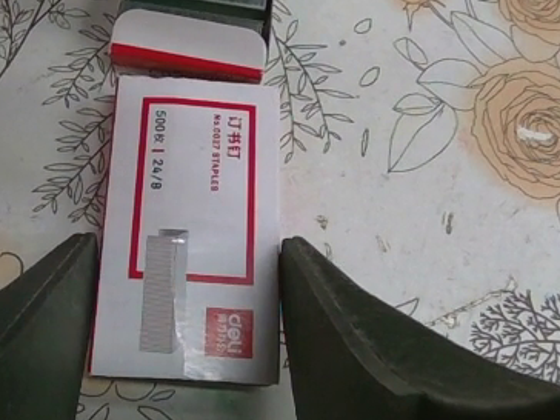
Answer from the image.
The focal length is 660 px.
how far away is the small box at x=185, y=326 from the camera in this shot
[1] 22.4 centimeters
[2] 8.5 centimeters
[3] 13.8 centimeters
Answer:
3
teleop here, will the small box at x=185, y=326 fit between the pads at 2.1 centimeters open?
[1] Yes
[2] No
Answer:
2
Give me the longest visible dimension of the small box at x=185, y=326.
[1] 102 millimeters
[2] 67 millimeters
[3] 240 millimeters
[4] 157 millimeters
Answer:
2
